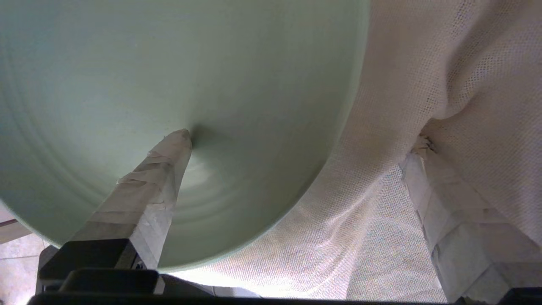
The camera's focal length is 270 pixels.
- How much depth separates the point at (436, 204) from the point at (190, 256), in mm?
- Around 21 millimetres.
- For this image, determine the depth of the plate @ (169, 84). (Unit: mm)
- Around 123 millimetres.
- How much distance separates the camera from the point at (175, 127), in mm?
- Around 127 millimetres.
